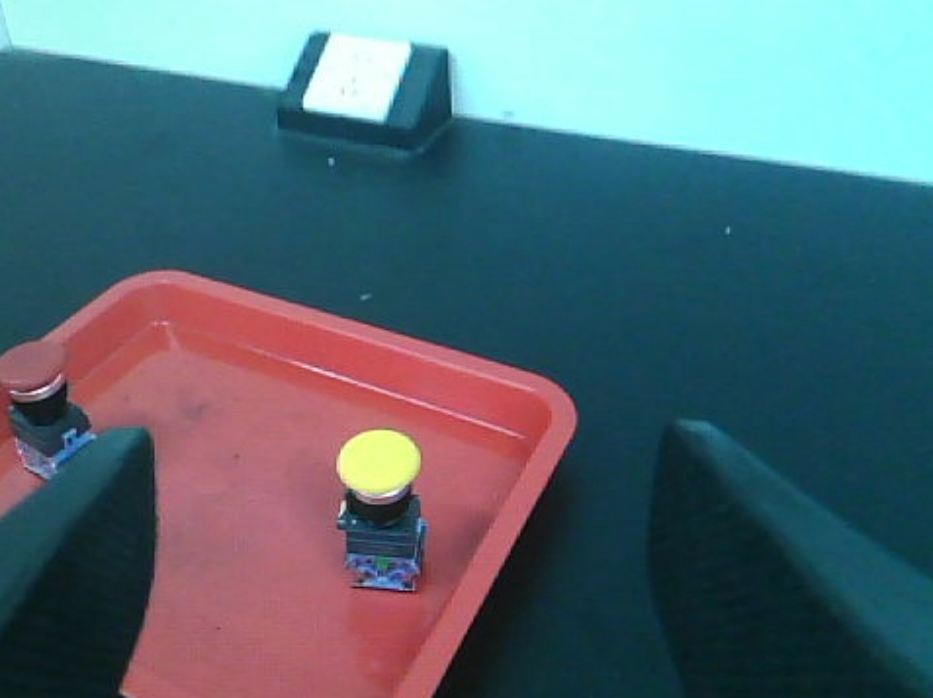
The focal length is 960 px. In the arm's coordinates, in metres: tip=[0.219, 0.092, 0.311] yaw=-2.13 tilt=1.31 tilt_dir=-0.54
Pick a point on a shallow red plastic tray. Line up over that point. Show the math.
Shallow red plastic tray: pixel (272, 657)
Where the gripper would land: below the image
Error right in the image ≈ -0.074 m
Error up in the image ≈ 0.173 m
Image right, in the arm's axes = (cos(yaw), sin(yaw)) = (cos(-2.13), sin(-2.13)) = (-0.531, -0.848)
Image up, in the arm's axes = (-sin(yaw), cos(yaw)) = (0.848, -0.531)
Move = error right · image right + error up · image up = -0.074 · (-0.531, -0.848) + 0.173 · (0.848, -0.531) = (0.186, -0.029) m
New position = tip + move = (0.219, 0.092) + (0.186, -0.029) = (0.405, 0.063) m
Length of the move = √(0.186² + (-0.029)²) = 0.188 m
Lined up before moving (within 0.02 m)? 0.188 ≥ 0.02, so no
